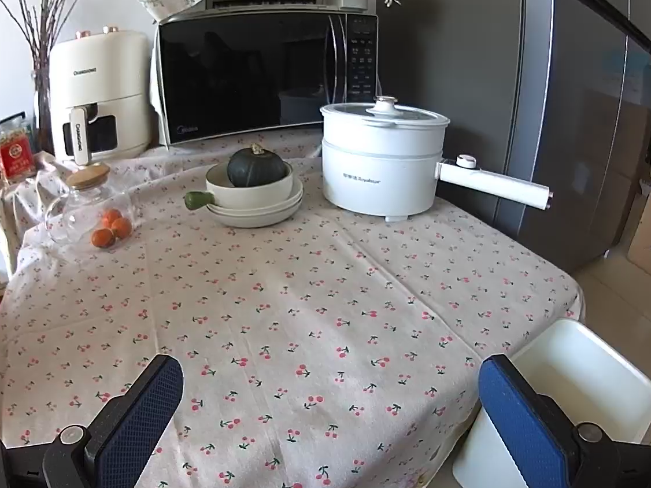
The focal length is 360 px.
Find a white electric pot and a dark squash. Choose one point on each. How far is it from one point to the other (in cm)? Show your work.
White electric pot: at (383, 162), depth ≈ 55.4 cm
Dark squash: at (251, 167), depth ≈ 55.9 cm
Difference in the image plane ≈ 21.4 cm
Depth difference = 55.9 − 55.4 = 0.5 cm
Straight-line distance = √(difference in the image plane² + depth difference²) = √(21.4² + 0.5²) = 21.4 cm
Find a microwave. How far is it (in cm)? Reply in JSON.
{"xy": [235, 67], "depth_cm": 58.7}
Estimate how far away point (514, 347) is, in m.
0.35
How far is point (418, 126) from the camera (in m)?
0.52
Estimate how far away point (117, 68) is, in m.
0.55
